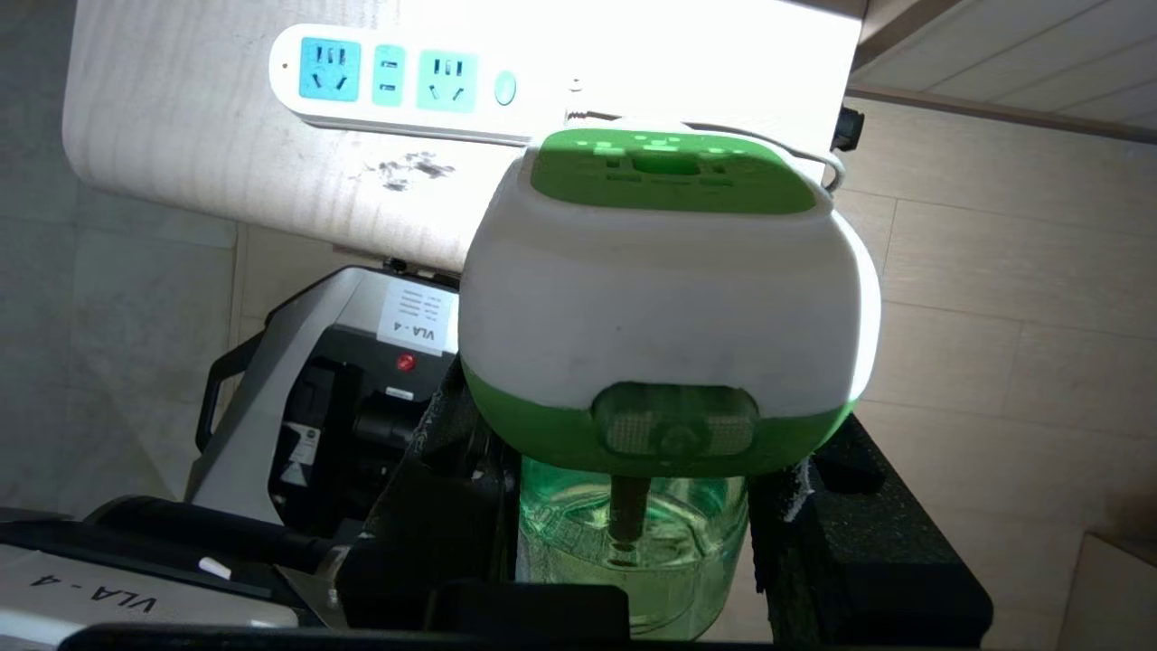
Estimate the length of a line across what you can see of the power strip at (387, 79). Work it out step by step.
Actual size ~ 17.8 cm
Endpoints: (269, 67), (568, 98)
Size in the image = sqrt((568 - 269)**2 + (98 - 67)**2) = 301 px
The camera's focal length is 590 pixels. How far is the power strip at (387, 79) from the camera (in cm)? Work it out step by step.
Distance from the camera = focal length * actual size / size in the image = 590 * 17.8 / 301 = 34.9 cm
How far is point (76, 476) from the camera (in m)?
1.276
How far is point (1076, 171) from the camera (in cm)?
105.5
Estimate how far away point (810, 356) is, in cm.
6.5
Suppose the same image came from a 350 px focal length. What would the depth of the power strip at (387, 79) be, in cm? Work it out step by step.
Distance from the camera = focal length * actual size / size in the image = 350 * 17.8 / 301 = 20.7 cm
